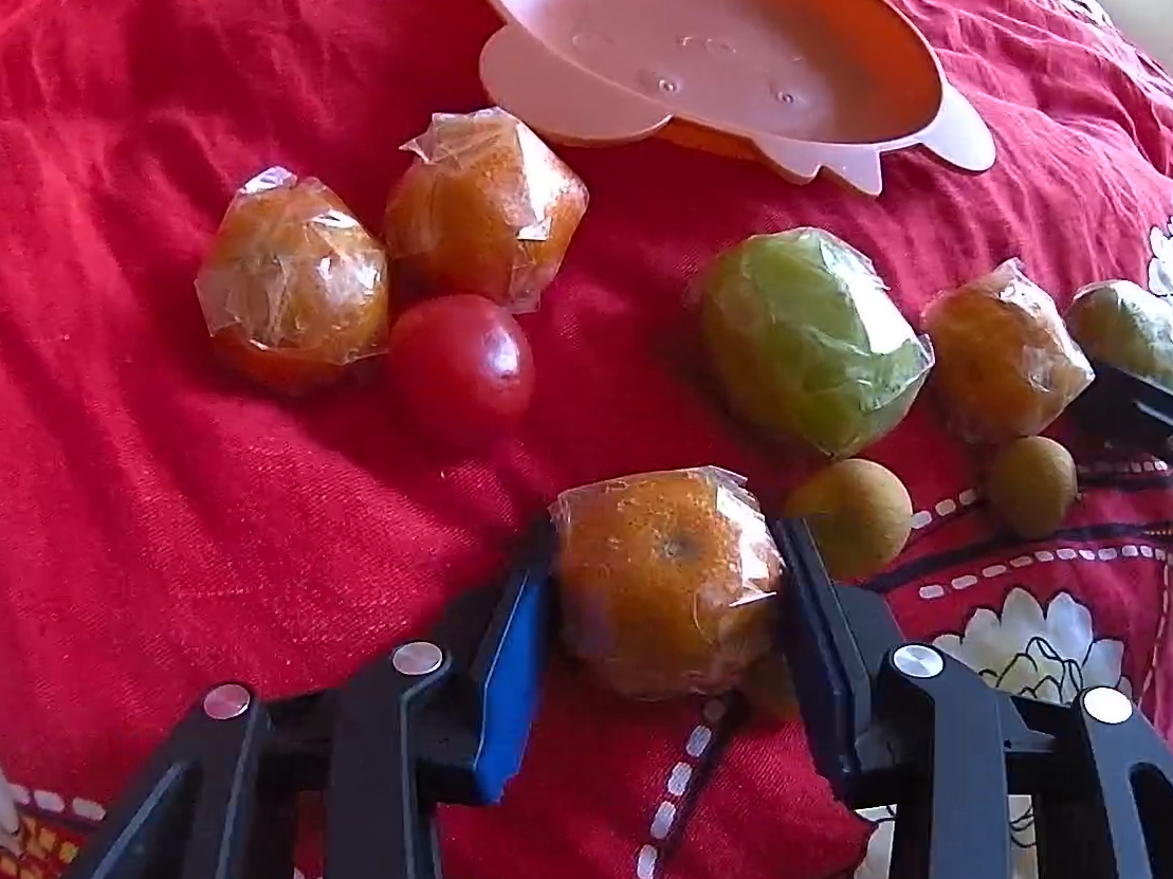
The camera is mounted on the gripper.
Q1. The orange at column 666, row 563 or the small yellow fruit at column 855, row 506, which one's closer?
A1. the orange

Q2. Camera distance of the red tomato at column 461, row 367?
A2. 11.0 centimeters

Q3. Give your best guess for how wide the red tomato at column 461, row 367 is.
A3. 2.5 centimeters

Q4. Could you tell me whether the orange at column 666, row 563 would fit into a gap 5 centimeters wide?
A4. yes

